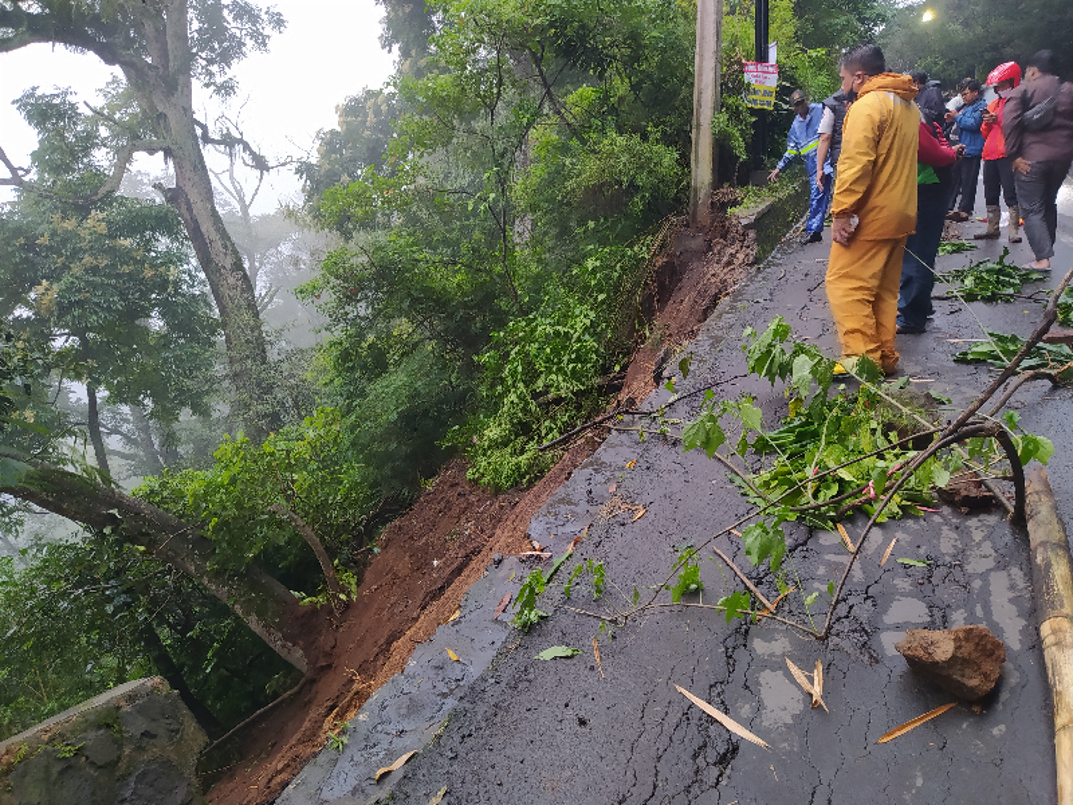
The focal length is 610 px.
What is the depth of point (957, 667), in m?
1.825
